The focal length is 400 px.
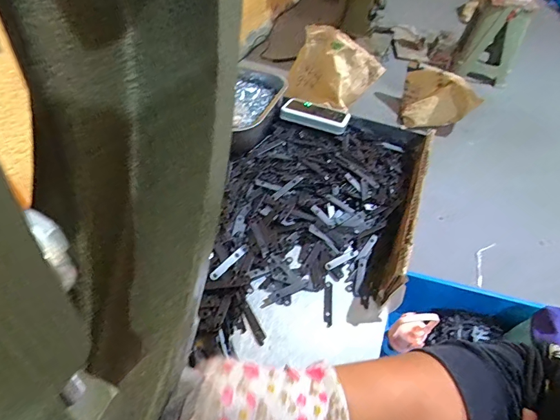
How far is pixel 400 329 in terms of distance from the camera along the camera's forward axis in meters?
1.026

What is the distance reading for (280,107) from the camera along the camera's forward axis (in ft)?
1.988

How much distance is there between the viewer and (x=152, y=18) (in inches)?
4.32

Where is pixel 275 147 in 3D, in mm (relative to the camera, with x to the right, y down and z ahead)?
(-6, -87, 558)

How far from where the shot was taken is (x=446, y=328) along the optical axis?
1224mm

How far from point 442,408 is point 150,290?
0.238 m

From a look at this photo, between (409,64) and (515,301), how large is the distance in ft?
5.000

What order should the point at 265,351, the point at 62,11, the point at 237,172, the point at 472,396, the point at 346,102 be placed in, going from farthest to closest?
the point at 346,102
the point at 237,172
the point at 265,351
the point at 472,396
the point at 62,11

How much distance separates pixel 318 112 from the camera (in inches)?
24.29

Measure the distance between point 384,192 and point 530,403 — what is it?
299 millimetres

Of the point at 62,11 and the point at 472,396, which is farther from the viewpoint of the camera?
the point at 472,396

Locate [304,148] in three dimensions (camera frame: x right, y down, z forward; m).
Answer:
(0.036, -0.088, 0.574)

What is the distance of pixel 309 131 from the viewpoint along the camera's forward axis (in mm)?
592

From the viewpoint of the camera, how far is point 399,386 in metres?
0.292

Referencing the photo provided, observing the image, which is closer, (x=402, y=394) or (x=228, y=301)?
(x=402, y=394)

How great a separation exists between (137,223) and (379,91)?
8.335ft

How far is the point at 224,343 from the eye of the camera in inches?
14.99

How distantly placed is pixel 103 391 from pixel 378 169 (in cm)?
49.6

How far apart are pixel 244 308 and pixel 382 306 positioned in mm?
148

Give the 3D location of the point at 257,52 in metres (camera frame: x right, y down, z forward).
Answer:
(-0.152, -1.075, 2.733)

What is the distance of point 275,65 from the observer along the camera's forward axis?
2.643 metres

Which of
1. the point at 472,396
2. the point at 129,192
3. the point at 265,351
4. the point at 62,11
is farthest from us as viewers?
the point at 265,351

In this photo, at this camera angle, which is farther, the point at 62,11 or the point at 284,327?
the point at 284,327
